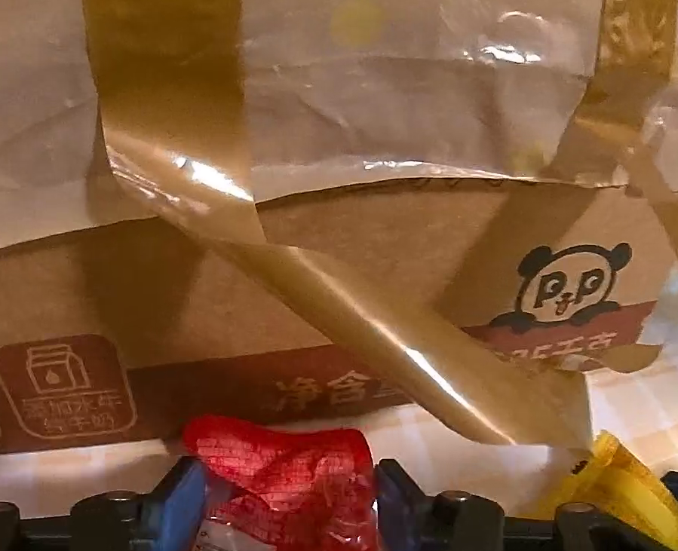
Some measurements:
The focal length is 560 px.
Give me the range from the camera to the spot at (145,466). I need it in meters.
0.158
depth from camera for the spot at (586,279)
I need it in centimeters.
16.6
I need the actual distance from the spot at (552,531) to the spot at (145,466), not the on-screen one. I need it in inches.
4.8
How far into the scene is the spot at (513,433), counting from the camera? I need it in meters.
0.088
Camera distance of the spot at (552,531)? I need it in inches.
3.5
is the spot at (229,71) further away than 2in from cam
Yes
